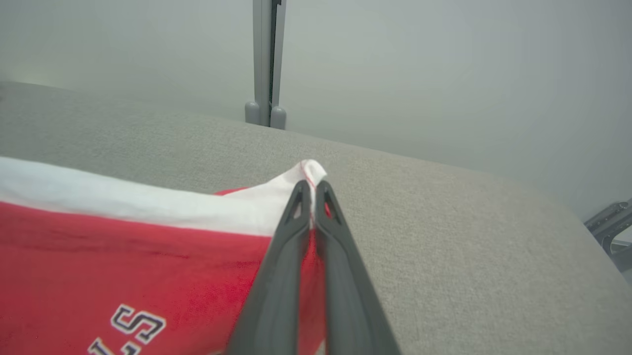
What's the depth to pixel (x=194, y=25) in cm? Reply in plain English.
Looks like 50.4 cm.
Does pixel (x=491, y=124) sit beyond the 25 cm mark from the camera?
Yes
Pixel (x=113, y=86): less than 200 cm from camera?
Yes
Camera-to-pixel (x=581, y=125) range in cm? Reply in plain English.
That's 50.7 cm.
